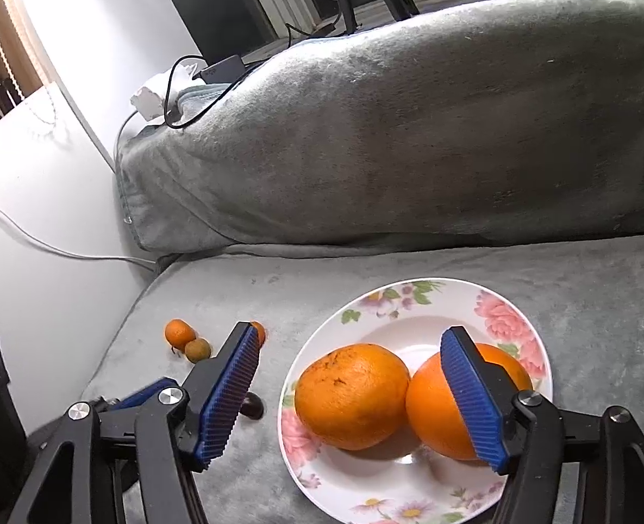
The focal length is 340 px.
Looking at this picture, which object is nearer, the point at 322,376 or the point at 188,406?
the point at 188,406

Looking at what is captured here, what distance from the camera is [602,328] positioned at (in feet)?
0.552

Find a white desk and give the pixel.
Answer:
[8,204]

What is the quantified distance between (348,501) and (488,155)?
24.9cm

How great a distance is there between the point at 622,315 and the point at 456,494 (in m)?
0.167

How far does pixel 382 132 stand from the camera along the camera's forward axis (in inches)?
9.14

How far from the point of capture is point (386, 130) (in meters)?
0.230

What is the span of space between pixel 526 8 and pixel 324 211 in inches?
9.78

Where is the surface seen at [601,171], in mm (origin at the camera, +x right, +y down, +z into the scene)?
(207, -65, 178)

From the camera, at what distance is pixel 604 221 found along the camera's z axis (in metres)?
0.201

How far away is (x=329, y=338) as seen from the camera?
255mm

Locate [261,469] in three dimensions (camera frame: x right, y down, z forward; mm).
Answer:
(-50, 161, 222)

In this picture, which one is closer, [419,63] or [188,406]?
[188,406]

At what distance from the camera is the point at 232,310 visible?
1.238 ft

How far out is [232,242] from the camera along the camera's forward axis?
1.520 ft

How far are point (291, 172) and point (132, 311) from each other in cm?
39.1

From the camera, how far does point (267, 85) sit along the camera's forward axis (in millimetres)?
255

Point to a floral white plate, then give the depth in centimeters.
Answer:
[399, 499], 15.4 centimeters

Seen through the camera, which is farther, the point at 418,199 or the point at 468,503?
the point at 418,199
